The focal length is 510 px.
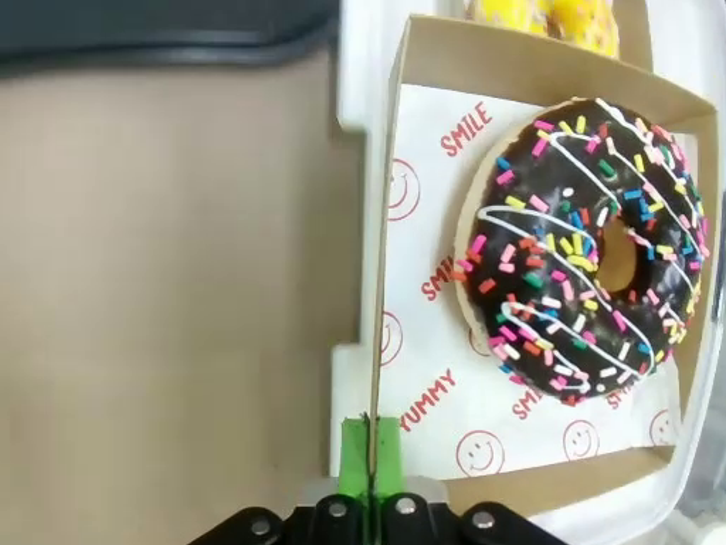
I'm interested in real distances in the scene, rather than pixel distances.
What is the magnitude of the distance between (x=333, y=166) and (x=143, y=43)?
108mm

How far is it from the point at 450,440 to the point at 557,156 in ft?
0.295

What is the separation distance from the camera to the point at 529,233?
124 millimetres

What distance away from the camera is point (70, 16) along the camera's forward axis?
193mm

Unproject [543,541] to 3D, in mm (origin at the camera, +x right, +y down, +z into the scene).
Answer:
(35, 51, 84)

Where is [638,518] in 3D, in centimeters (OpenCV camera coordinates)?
(22.4, 19.5, 33.7)

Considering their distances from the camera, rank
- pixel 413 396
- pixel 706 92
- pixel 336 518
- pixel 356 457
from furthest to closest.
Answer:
pixel 706 92, pixel 413 396, pixel 356 457, pixel 336 518

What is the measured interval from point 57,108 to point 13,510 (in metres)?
0.213

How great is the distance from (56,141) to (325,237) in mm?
137

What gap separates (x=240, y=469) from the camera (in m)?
0.249

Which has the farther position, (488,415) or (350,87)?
(350,87)

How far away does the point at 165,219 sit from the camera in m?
0.221

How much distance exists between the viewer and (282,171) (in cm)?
23.4

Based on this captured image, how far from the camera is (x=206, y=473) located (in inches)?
9.59

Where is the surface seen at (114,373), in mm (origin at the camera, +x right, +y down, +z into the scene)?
(-120, 48, 223)

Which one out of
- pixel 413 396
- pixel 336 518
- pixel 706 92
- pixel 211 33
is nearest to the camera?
pixel 336 518

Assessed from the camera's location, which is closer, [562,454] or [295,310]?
[562,454]

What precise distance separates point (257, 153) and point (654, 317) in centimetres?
17.8

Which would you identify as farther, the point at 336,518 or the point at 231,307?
the point at 231,307

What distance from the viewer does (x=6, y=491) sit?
211mm

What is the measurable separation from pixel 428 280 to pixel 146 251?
0.456 feet

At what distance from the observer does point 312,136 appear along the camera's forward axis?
0.774 ft

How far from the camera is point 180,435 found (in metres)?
0.237
